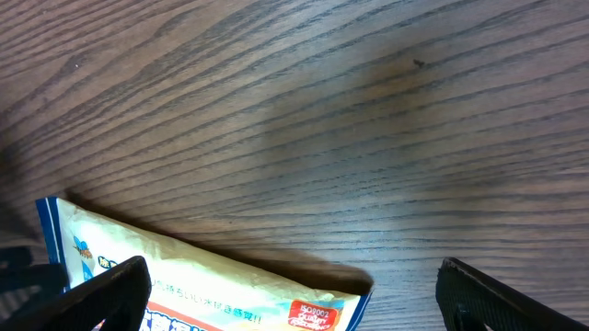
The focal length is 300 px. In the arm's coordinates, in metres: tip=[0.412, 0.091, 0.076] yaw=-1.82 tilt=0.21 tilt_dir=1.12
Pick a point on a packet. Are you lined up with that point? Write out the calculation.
Packet: at (215, 294)
Going straight down, the gripper lands at: (323, 171)
Gap right in the picture ≈ -0.061 m
Gap up in the picture ≈ -0.077 m
Picture right, in the arm's axes = (cos(yaw), sin(yaw)) = (cos(-1.82), sin(-1.82)) = (-0.247, -0.969)
Picture up, in the arm's axes = (-sin(yaw), cos(yaw)) = (0.969, -0.247)
Move = gap right × picture right + gap up × picture up = -0.061 × (-0.247, -0.969) + (-0.077) × (0.969, -0.247) = (-0.060, 0.078) m
Target = tip + move = (0.412, 0.091) + (-0.060, 0.078) = (0.352, 0.169) m
Length of the move = √((-0.060)² + 0.078²) = 0.098 m
Lined up (within 0.02 m)? 0.098 ≥ 0.02, so no
